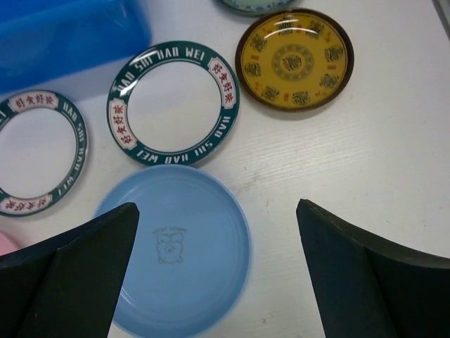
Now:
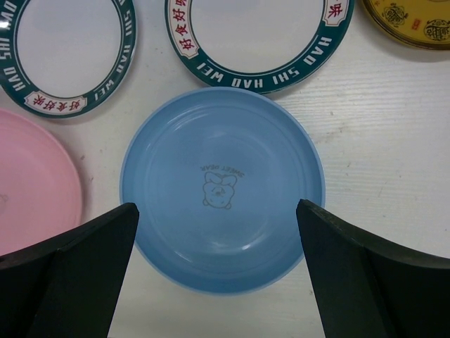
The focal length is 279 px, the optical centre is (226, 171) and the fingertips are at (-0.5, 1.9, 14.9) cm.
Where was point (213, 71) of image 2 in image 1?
[149, 155]
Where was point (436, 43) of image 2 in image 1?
[302, 106]
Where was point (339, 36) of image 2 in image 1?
[235, 114]
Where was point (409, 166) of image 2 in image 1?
[311, 195]
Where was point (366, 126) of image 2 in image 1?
[272, 172]
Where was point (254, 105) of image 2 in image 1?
[184, 174]
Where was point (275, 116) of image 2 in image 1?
[202, 179]
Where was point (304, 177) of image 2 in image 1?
[234, 222]
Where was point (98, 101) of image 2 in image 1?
[61, 195]
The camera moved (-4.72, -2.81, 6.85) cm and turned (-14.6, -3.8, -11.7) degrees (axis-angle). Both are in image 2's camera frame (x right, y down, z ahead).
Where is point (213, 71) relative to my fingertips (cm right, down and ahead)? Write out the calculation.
In image 1: (149, 155)
Lens distortion: small
With the camera's turn undone = (149, 155) rotated by (14.6, 3.8, 11.7) degrees = (177, 68)
Parallax in x = 177 − 213 = -36 px
Pixels from centre = 177 − 226 = -49 px
Depth = (focal length × move right − pixels from centre × move ahead) / parallax = (279 × (-4.72) − (-49) × 6.85) / (-36) = (-1316.88 − (-335.65)) / (-36) = -981.23 / (-36) = 27.3 cm
Right of the camera = (x − centre x) × depth / focal length = (213 − 226) × 27.3 / 279 = -1.3 cm
Down from the camera = (y − centre y) × depth / focal length = (71 − 171) × 27.3 / 279 = -9.8 cm
Offset = (right, down, depth) − fingertips = (-1.3, -9.8, 27.3) − (-0.5, 1.9, 14.9) = (-0.8, -11.7, 12.4) cm
Between the fingers? no
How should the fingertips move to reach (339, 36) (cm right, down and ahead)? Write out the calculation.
In image 1: (235, 114)
Lens distortion: small
With the camera's turn undone = (235, 114) rotated by (14.6, 3.8, 11.7) degrees = (275, 39)
Parallax in x = 275 − 339 = -64 px
Pixels from centre = 275 − 226 = 49 px
Depth = (focal length × move right − pixels from centre × move ahead) / parallax = (279 × (-4.72) − 49 × 6.85) / (-64) = (-1316.88 − 335.65) / (-64) = -1652.53 / (-64) = 25.8 cm
Right of the camera ≈ 10.7 cm
Down from the camera ≈ -12.7 cm
Offset = (right, down, depth) − fingertips = (10.7, -12.7, 25.8) − (-0.5, 1.9, 14.9) = (11.2, -14.6, 10.9) cm
Between the fingers? no
